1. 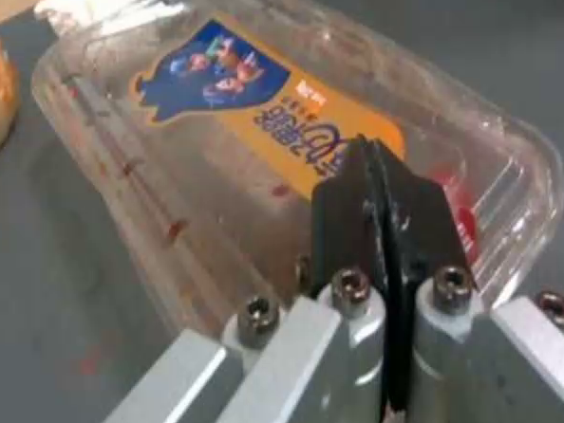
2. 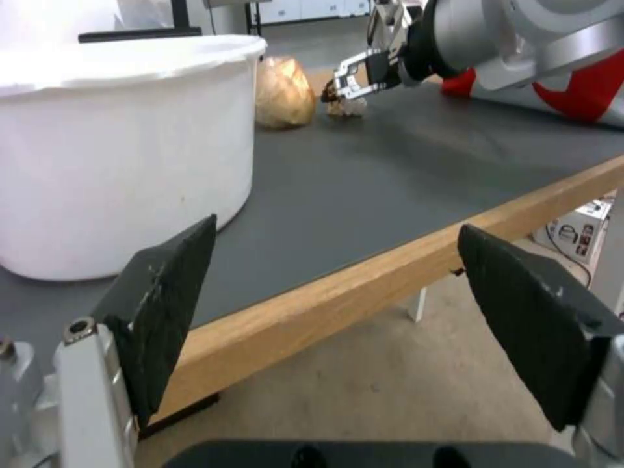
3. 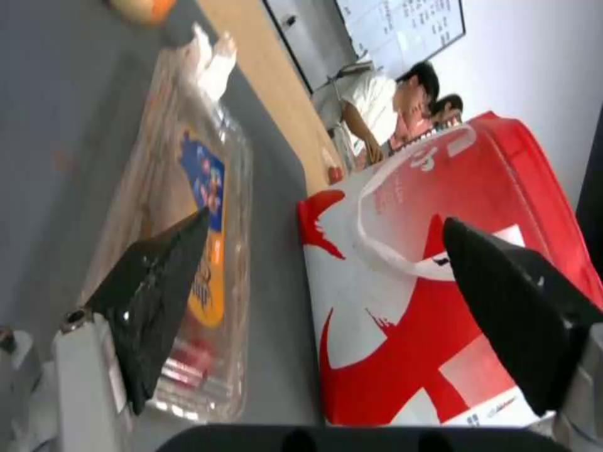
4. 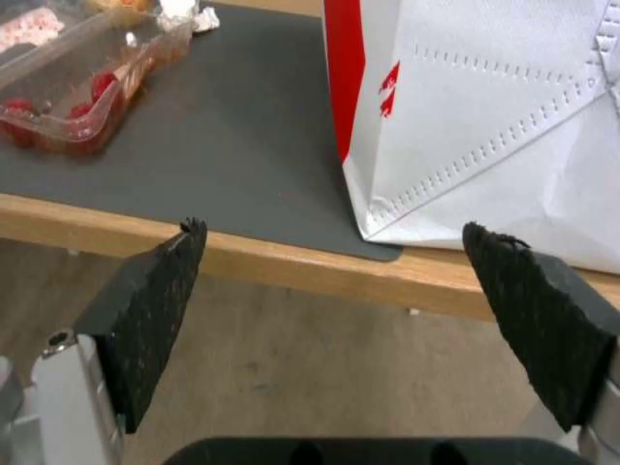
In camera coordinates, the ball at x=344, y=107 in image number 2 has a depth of 436 mm.
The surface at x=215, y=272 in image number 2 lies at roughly 194 mm from the camera.
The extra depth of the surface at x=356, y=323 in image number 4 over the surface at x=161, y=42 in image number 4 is 755 mm.
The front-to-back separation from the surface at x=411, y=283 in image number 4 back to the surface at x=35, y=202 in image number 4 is 33 mm.
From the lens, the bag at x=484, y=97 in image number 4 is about 163 mm away.
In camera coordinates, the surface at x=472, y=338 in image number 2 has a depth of 1214 mm.
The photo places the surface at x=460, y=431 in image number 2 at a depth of 946 mm.
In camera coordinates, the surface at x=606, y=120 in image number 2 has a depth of 382 mm.
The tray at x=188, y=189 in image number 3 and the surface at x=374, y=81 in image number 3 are 2079 mm apart.
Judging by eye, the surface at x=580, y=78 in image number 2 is 380 mm from the camera.
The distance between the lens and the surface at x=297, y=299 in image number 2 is 178 mm.
